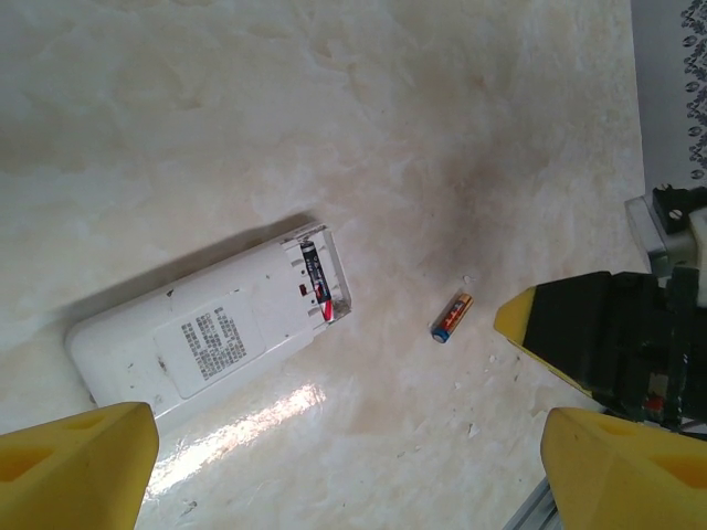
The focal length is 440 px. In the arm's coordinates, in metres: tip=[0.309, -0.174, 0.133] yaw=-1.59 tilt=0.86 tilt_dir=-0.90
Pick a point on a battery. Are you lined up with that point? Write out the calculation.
Battery: pixel (453, 317)
Spot straight below the gripper: (177, 364)
Gap right in the picture: about 0.195 m
Gap up in the picture: about 0.011 m
Picture right, in the arm's axes = (cos(yaw), sin(yaw)) = (cos(-1.59), sin(-1.59)) = (-0.019, -1.000)
Picture up, in the arm's axes = (-sin(yaw), cos(yaw)) = (1.000, -0.019)
Move = gap right * picture right + gap up * picture up = 0.195 * (-0.019, -1.000) + 0.011 * (1.000, -0.019) = (0.007, -0.195) m
Goal = tip + move = (0.309, -0.174) + (0.007, -0.195) = (0.316, -0.369) m
Distance to move = sqrt(0.007^2 + (-0.195)^2) = 0.195 m
Lined up (within 0.02 m)? 0.195 >= 0.02, so no
